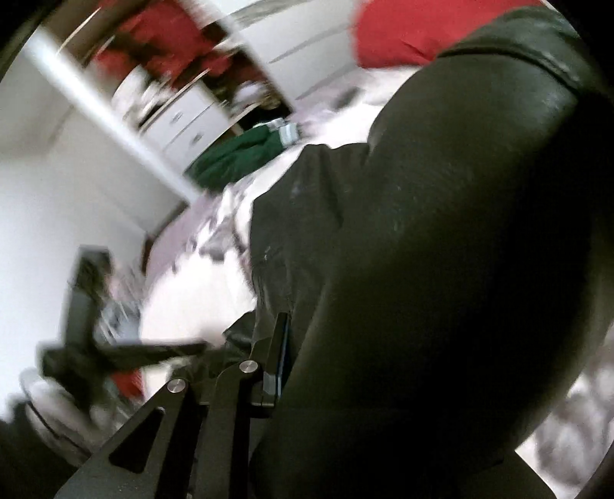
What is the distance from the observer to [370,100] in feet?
1.47

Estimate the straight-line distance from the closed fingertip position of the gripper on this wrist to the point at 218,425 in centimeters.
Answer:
8.2

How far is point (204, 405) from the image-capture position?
0.07 meters

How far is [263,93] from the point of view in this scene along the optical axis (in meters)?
1.09

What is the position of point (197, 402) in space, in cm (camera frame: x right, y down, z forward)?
(-3.9, 5.1, 6.7)

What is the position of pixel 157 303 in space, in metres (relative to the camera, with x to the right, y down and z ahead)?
(-0.377, 0.111, 0.506)

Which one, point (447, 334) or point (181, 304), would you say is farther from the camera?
point (181, 304)

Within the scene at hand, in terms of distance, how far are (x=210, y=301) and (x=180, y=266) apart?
211mm

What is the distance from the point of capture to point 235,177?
1.654 feet

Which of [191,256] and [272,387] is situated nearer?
[272,387]

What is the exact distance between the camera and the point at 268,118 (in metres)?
1.21

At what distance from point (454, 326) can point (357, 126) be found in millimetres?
460

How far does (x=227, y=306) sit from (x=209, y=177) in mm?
332

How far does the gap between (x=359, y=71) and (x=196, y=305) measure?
0.84 metres

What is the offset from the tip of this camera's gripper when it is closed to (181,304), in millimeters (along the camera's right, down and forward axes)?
(-259, 56, 303)

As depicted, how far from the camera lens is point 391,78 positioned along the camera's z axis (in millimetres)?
468

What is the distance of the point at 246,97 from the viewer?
42.72 inches

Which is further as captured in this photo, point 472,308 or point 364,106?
point 364,106

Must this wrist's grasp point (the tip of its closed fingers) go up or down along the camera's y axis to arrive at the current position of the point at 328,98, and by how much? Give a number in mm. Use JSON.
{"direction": "up", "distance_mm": 500}

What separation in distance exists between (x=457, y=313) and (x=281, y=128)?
1.774ft

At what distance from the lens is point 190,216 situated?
0.65 meters

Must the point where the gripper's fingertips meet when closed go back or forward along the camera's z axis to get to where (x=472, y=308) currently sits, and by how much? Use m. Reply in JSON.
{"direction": "back", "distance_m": 0.077}

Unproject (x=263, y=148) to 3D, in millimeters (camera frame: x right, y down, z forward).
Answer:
(-95, -250, 485)

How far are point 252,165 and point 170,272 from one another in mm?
337

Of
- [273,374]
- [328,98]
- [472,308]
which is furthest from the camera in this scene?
[328,98]

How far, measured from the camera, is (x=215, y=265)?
1.392 ft

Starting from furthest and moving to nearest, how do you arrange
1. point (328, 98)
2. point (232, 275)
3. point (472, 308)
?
1. point (328, 98)
2. point (232, 275)
3. point (472, 308)
